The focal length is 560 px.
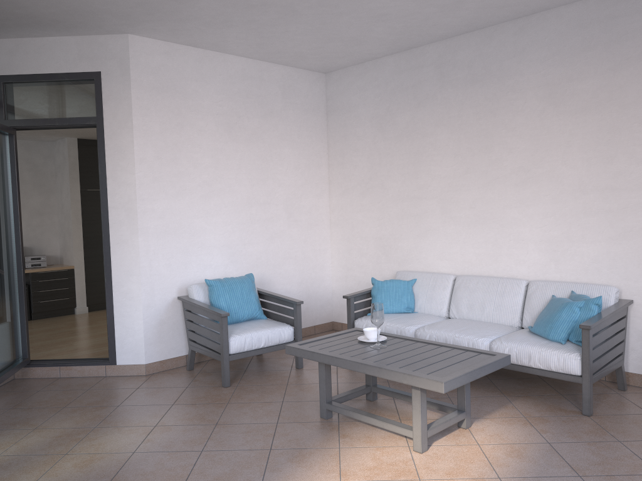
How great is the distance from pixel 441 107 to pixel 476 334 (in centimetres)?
217

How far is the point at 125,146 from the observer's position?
4.69 m

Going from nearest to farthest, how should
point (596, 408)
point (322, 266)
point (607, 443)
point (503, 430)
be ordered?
point (607, 443) → point (503, 430) → point (596, 408) → point (322, 266)

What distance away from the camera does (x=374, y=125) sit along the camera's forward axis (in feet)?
18.9

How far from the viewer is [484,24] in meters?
4.70

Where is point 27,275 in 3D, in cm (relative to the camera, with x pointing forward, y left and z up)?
(817, 432, -52)

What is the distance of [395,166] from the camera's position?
5.59 m

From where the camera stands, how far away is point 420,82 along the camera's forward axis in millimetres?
5310

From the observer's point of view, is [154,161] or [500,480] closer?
[500,480]

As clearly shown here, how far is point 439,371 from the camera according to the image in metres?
3.06

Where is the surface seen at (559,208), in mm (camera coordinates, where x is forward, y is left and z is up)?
(4427, -1900, 252)

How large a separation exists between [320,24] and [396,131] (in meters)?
1.43

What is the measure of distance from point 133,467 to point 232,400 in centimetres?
111

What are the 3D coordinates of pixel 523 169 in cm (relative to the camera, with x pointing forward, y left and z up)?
(462, -169, 59)

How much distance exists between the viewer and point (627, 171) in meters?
4.05

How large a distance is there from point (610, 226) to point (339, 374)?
2.41 m

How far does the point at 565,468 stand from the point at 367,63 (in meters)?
4.25

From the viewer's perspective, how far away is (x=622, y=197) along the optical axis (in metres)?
4.09

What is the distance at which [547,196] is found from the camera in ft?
14.7

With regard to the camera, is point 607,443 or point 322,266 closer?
point 607,443

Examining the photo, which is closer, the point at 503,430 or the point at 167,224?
the point at 503,430

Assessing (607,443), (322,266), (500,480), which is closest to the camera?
(500,480)

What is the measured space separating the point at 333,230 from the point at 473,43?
2.45 metres
